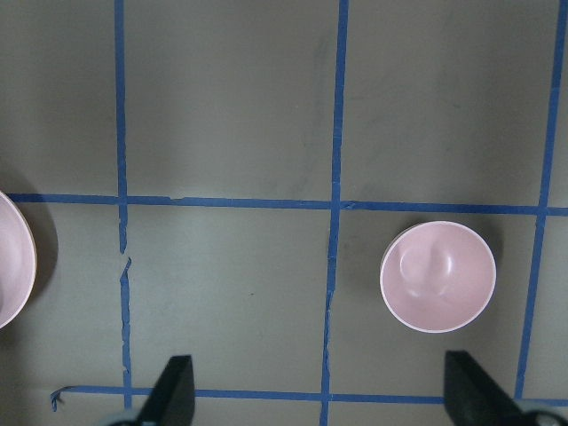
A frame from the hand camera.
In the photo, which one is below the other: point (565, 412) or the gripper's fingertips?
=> point (565, 412)
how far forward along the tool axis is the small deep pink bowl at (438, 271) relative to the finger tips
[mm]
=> 314 mm
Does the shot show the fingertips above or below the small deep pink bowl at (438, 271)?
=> below
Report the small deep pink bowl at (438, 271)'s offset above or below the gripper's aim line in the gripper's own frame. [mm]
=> 40 mm down
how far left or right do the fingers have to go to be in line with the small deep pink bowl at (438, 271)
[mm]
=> 162 mm to the right
